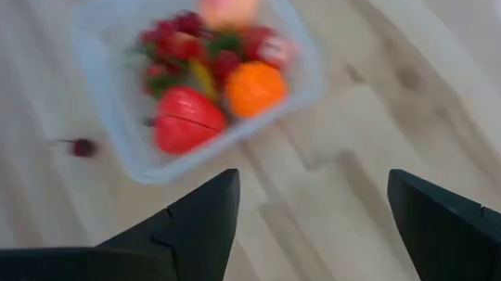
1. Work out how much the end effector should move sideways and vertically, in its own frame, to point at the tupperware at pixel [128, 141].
left 14.0 centimetres / down 3.5 centimetres
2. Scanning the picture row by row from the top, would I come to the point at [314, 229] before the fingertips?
no
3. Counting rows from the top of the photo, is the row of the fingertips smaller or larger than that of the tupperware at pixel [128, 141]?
larger
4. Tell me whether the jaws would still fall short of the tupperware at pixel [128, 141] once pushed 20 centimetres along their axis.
no
